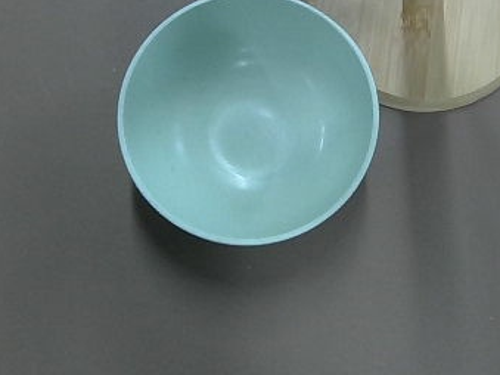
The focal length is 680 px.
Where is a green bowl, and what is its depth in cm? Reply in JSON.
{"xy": [250, 108], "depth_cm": 40.0}
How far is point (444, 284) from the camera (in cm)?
39.1
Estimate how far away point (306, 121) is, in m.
0.40
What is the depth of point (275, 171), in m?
0.39
